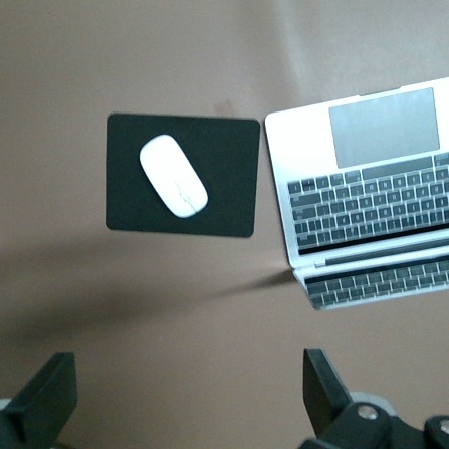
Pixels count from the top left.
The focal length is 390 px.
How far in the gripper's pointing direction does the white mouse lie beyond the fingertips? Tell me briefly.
35.5 cm ahead.
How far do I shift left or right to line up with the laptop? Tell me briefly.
Looks like 24.8 cm to the right.
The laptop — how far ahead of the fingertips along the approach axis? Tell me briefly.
Roughly 35.9 cm.
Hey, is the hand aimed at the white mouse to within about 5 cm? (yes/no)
No.
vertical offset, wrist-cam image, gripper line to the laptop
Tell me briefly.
Shift 5.4 cm up to line up.
